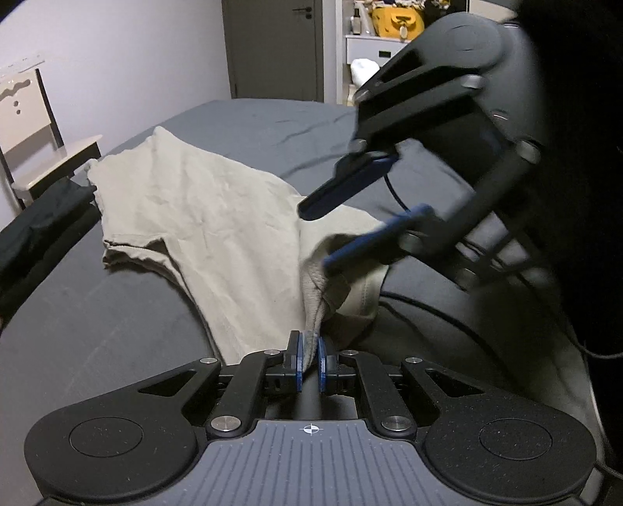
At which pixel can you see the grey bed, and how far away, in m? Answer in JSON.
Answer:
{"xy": [241, 120], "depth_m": 0.537}

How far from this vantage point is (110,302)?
0.21 m

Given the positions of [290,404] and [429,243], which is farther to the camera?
[290,404]

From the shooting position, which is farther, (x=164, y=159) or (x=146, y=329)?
(x=164, y=159)

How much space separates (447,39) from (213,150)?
411mm

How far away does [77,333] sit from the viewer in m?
0.18

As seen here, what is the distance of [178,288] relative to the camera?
218mm

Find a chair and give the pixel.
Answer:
[30, 129]

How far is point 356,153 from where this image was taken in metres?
0.12

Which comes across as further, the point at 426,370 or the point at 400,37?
the point at 400,37

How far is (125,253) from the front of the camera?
0.756 ft

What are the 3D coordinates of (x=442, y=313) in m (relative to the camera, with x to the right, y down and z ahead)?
(0.094, 0.031, 0.195)

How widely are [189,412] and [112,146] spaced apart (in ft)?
6.53

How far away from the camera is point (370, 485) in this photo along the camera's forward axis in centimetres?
4.2

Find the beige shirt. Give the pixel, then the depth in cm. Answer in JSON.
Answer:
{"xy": [203, 210], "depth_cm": 26.3}

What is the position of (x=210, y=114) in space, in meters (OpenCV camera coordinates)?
(-0.248, -0.378, 0.608)

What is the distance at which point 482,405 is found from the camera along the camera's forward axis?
6.0 centimetres

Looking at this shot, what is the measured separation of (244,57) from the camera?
2060 mm

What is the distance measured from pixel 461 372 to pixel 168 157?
44.7 cm

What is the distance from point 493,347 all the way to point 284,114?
57.3 centimetres
